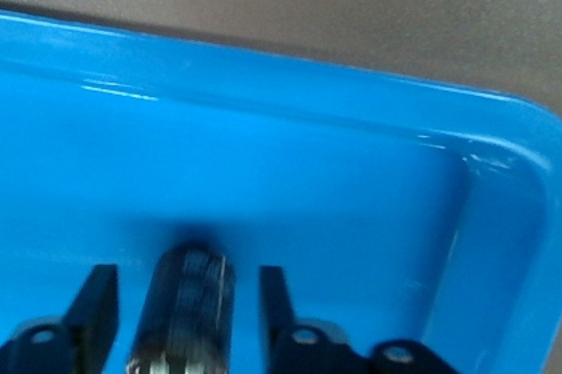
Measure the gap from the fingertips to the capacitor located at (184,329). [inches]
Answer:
0.7
